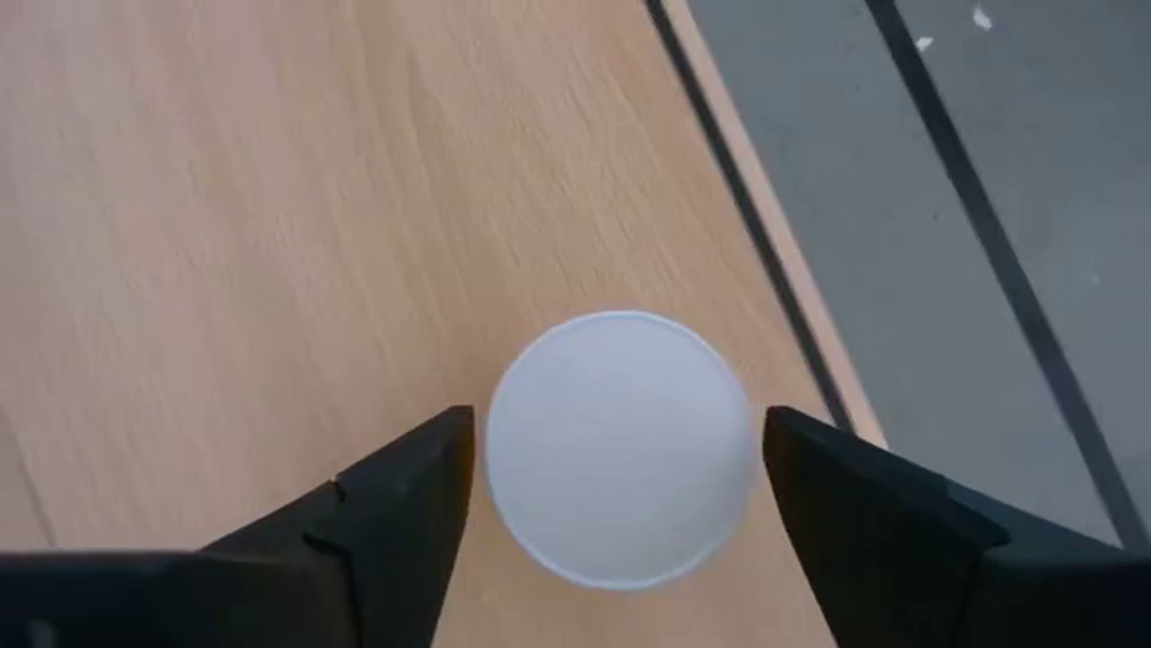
I'm wondering whether the white cap is less wide than 6 cm. True or false?
Answer:
true
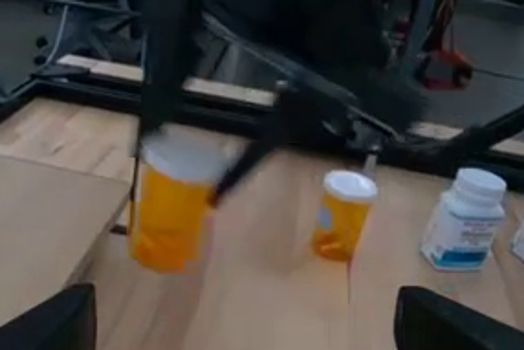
I'm wondering whether the white medicine bottle @ (x=469, y=211) is less wide than 8 cm. True or false?
Answer:
true
